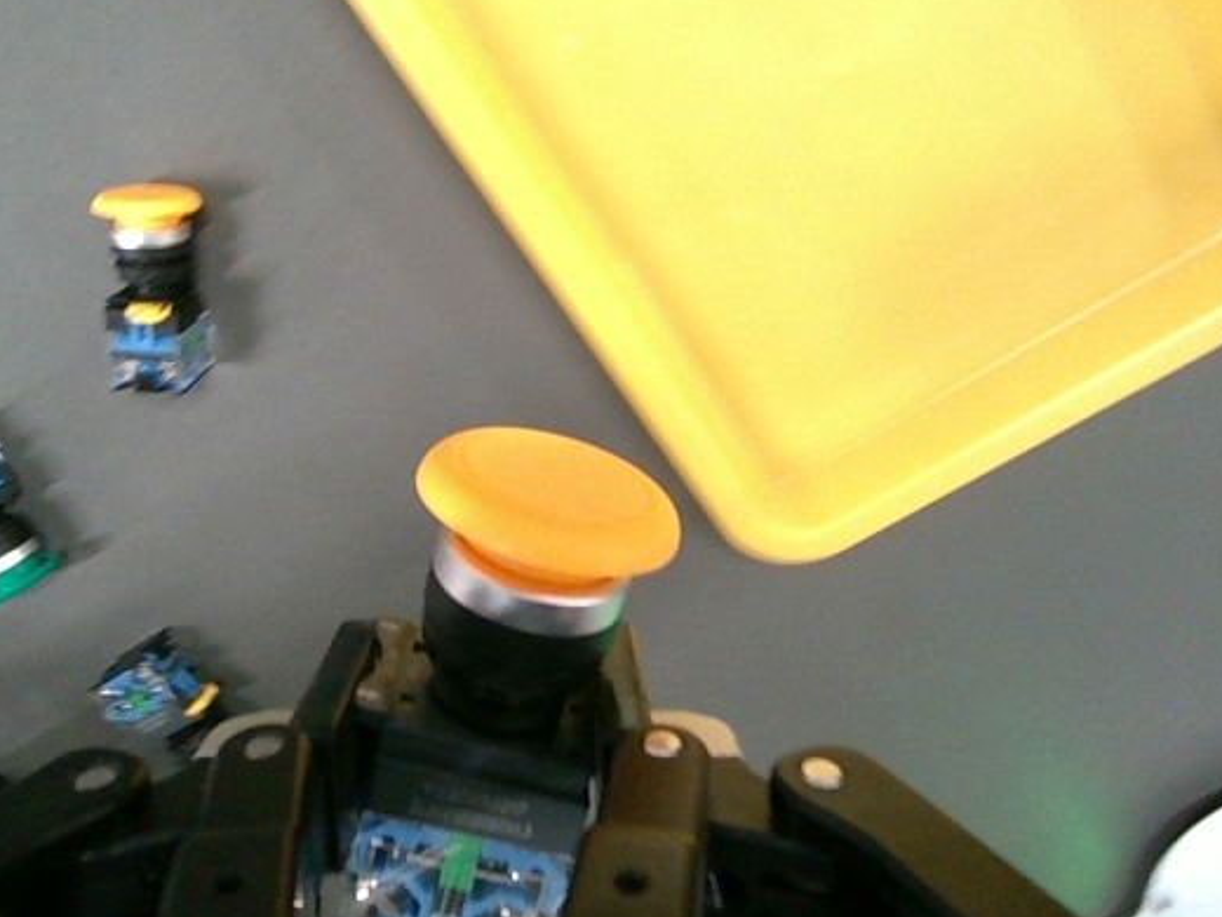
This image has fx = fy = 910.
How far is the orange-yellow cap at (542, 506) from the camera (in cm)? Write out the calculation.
Actual size ≈ 4.1 cm
Opposite edges: (419, 465), (675, 551)
Size in the image = sqrt((675 - 419)^2 + (551 - 465)^2) = 270 px
Distance from the camera = focal length * actual size / size in the image = 910 * 4.1 / 270 = 13.8 cm
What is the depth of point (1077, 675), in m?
0.430
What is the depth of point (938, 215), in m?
0.356
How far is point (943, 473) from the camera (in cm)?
36.7
